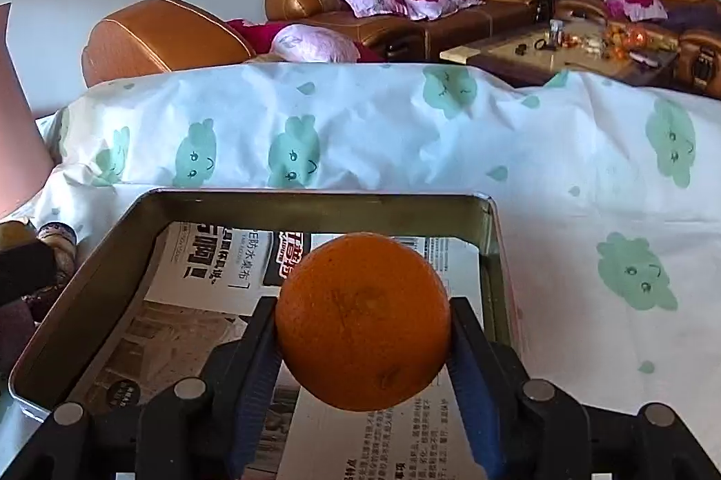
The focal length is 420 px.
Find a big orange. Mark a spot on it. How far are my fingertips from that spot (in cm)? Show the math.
Where the fingertips would meet: at (363, 315), depth ≈ 12.9 cm
Big orange: at (361, 313), depth ≈ 9.8 cm
Forward = object depth - fingertip depth = 9.8 - 12.9 = -3.1 cm
Right of the fingertips ≈ -0.1 cm
Down from the fingertips ≈ -0.9 cm
Distance = √(forward² + right² + down²) = √((-3.1)² + (-0.1)² + (-0.9)²) = 3.2 cm
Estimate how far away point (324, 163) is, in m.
0.309
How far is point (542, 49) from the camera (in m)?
1.639
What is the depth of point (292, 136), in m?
0.315
